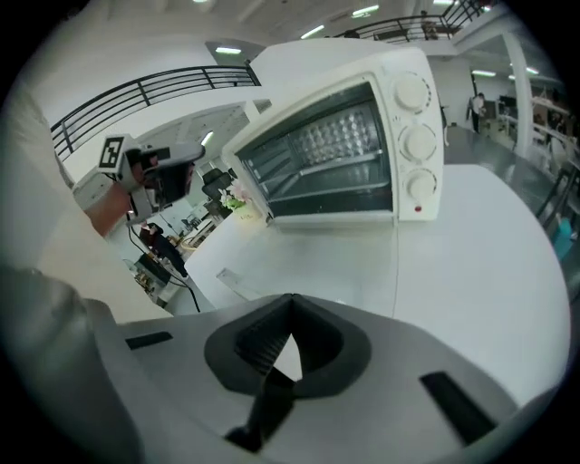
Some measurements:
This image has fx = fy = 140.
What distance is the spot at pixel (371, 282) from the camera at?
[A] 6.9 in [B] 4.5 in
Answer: A
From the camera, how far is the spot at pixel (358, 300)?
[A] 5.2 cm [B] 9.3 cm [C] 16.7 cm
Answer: C
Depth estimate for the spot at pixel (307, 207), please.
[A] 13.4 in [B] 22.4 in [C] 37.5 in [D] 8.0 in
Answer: A
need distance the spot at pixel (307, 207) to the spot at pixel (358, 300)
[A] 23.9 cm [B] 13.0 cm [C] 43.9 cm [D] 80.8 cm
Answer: A
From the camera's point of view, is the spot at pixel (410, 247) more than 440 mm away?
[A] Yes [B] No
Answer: B
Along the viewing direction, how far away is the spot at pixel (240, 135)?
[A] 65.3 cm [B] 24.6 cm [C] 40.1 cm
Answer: B
